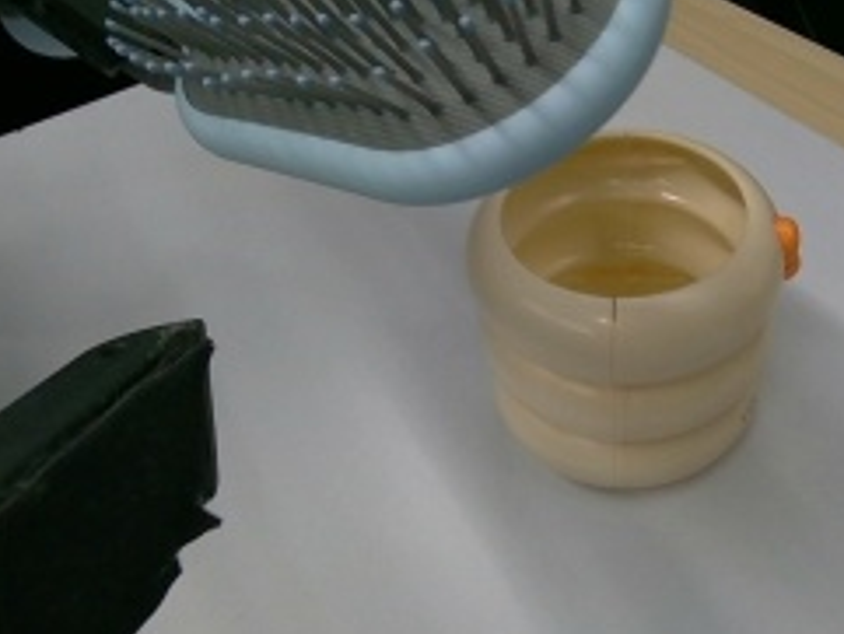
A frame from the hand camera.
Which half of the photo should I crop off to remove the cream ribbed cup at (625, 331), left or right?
Right
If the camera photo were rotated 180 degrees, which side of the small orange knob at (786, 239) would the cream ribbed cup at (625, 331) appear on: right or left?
Right
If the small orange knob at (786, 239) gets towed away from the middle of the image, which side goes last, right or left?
Left
